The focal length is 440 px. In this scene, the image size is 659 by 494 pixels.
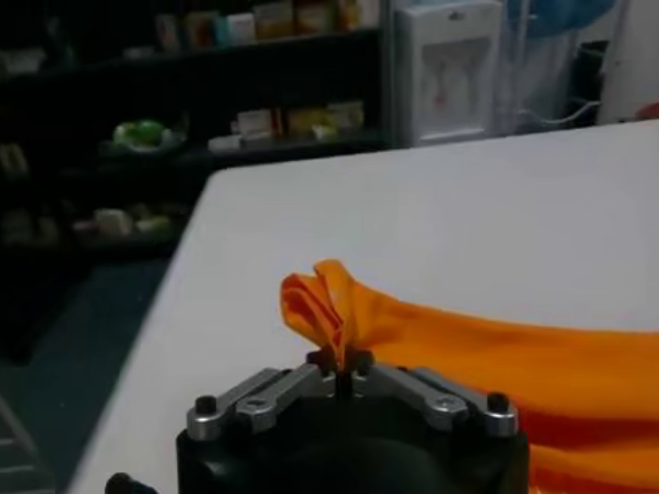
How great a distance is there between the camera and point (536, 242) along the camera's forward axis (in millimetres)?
426

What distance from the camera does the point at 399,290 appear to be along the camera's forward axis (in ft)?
1.26

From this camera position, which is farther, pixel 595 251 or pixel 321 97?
pixel 321 97

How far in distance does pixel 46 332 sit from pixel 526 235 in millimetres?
1690

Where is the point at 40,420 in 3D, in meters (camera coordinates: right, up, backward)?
(-0.829, -0.498, -1.222)

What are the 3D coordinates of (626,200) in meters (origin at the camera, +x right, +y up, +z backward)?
(0.310, 0.048, -0.472)

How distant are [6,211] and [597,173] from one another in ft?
7.44

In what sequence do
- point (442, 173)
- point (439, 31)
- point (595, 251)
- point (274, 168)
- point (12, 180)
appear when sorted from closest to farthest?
point (595, 251)
point (442, 173)
point (274, 168)
point (439, 31)
point (12, 180)

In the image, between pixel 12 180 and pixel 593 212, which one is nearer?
pixel 593 212

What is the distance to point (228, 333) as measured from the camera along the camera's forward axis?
36.0 centimetres

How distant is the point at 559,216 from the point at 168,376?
0.40 m

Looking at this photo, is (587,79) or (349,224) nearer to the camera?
(349,224)

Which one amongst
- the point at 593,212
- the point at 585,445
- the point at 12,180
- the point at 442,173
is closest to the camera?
the point at 585,445

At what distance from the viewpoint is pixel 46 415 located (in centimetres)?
123.4

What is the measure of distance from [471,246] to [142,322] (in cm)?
140.7

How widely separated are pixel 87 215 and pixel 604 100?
237.2cm

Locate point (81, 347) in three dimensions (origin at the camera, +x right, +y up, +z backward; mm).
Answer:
(-851, -342, -1471)

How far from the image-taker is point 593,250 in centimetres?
40.6

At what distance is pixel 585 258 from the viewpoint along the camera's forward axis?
39.8cm

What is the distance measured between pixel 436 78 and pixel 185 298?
138.6 cm

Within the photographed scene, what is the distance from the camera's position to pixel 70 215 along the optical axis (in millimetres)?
1972

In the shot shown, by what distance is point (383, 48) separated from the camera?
66.87 inches

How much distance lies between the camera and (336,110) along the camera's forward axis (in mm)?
1802
